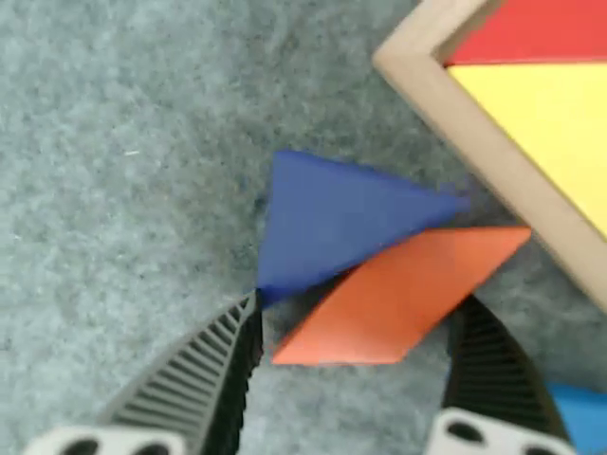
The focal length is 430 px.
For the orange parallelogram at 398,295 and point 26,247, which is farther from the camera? Point 26,247.
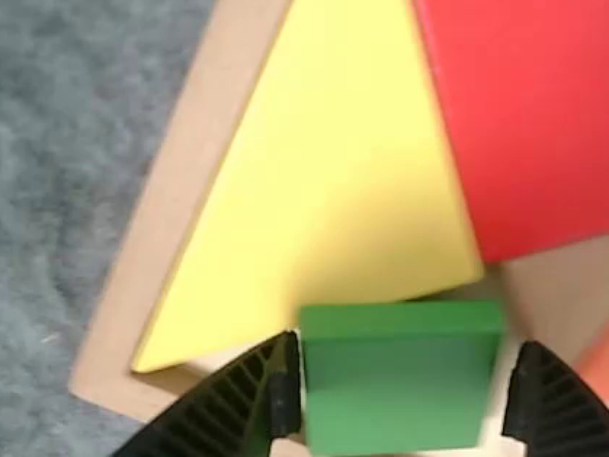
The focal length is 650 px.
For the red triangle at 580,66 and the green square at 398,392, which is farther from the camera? The green square.
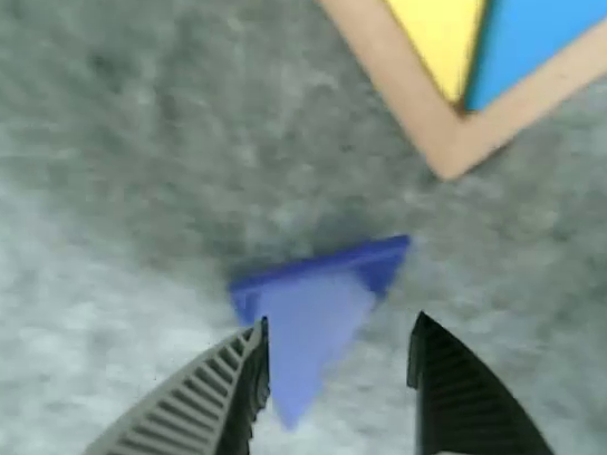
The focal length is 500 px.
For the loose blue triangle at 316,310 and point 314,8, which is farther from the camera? The loose blue triangle at 316,310.
